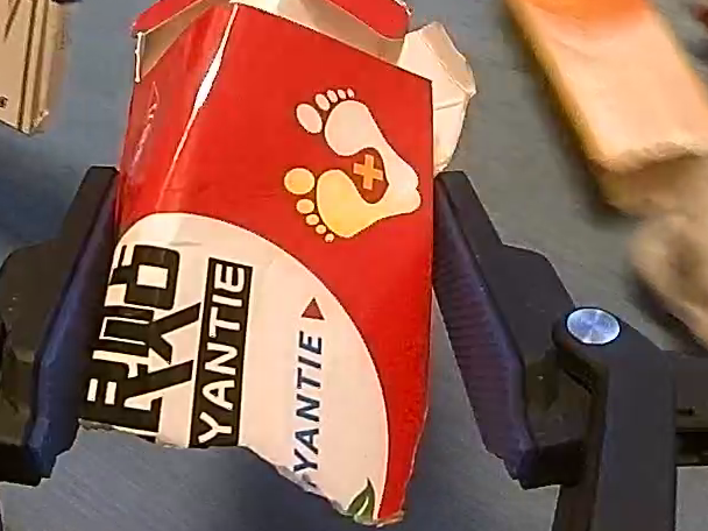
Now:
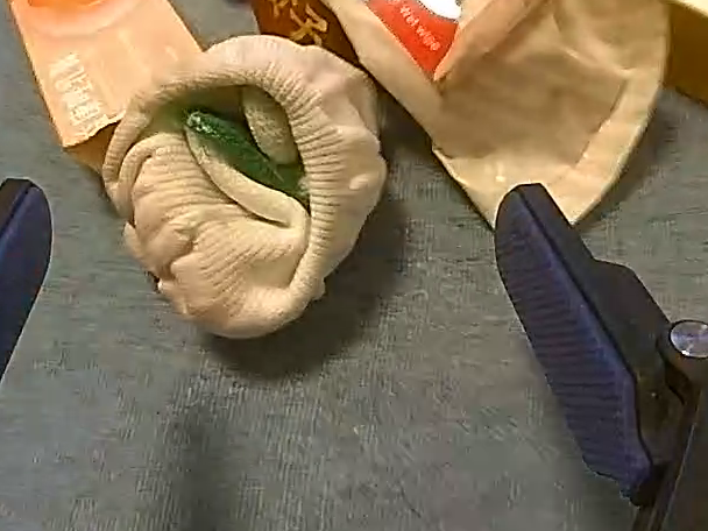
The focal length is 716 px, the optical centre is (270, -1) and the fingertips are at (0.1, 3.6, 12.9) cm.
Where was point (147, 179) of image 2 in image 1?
out of view
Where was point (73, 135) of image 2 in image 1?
[614, 155]
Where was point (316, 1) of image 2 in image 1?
out of view
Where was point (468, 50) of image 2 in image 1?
out of view
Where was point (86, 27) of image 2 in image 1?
[600, 49]
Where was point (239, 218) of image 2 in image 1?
out of view
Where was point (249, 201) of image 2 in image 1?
out of view
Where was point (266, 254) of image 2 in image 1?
out of view
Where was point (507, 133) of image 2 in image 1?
out of view
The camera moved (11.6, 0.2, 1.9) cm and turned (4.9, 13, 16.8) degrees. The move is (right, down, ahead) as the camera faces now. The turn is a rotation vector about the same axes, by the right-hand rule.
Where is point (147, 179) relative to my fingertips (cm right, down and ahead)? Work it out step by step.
Same point in image 1: out of view, so can't triangulate
Estimated depth ≈ 14.2 cm
Right of the camera = (x − centre x) × depth / focal length = (147 − 270) × 14.2 / 716 = -2.4 cm
Down from the camera = (y − centre y) × depth / focal length = (179 − (-1)) × 14.2 / 716 = 3.6 cm
From the fingertips = (right, down, depth) − fingertips = (-2.4, 3.6, 14.2) − (0.1, 3.6, 12.9) = (-2.5, 0.0, 1.3) cm
Between the fingers? maybe
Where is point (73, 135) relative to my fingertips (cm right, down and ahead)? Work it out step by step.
Same point in image 1: (614, 155)
Lens distortion: too large to triangulate
Estimated depth ≈ 18.4 cm
Right of the camera ≈ -5.3 cm
Down from the camera ≈ 3.6 cm
From the fingertips = (right, down, depth) − fingertips = (-5.3, 3.6, 18.4) − (0.1, 3.6, 12.9) = (-5.4, 0.0, 5.5) cm
Between the fingers? no
